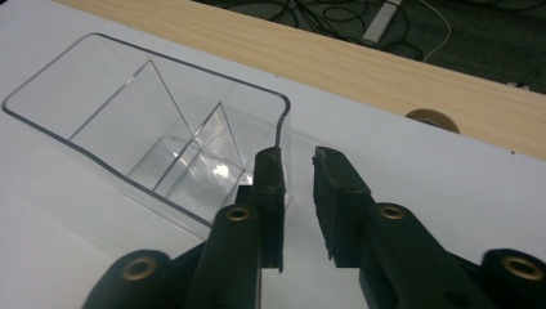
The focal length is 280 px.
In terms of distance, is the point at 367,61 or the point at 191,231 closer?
the point at 191,231

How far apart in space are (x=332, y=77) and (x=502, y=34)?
134.8 centimetres

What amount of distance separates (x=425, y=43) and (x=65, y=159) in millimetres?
1348

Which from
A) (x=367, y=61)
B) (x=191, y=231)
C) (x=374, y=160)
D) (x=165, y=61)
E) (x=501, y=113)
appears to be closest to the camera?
(x=165, y=61)

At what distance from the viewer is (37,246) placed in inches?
7.86

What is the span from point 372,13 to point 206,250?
4.907 ft

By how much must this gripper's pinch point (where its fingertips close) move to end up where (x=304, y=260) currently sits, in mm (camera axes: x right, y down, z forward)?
(12, 63, 69)

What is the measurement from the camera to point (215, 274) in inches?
2.12

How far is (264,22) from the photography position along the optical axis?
346 millimetres

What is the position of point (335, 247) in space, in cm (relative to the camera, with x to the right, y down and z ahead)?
(1.8, 2.7, 8.0)

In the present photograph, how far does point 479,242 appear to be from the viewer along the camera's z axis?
179 mm

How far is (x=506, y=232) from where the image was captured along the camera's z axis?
0.180 m

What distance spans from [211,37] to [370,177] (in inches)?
9.81

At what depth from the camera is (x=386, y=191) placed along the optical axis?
20.1 centimetres

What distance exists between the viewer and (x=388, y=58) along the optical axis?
0.300 m

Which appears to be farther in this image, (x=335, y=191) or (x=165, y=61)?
(x=165, y=61)

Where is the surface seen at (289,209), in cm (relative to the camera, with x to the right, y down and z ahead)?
(1.2, 3.9, 20.0)

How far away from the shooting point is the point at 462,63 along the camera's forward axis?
3.657ft

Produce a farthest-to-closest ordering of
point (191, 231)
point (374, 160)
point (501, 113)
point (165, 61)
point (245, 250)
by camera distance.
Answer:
point (501, 113), point (374, 160), point (191, 231), point (165, 61), point (245, 250)

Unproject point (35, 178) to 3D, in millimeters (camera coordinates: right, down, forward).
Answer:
(-196, 20, 230)

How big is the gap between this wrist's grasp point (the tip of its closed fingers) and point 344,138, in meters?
0.126

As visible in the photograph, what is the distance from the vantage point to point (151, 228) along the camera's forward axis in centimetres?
20.0

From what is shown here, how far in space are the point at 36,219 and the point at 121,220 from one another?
6.8 cm

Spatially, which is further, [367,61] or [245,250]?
[367,61]

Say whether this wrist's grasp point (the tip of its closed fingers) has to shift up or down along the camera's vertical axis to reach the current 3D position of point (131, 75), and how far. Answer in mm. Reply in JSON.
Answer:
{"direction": "up", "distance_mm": 53}

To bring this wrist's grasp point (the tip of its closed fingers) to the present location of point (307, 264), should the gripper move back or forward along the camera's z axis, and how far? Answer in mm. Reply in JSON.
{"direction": "forward", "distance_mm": 68}

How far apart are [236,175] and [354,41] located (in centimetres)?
118.2
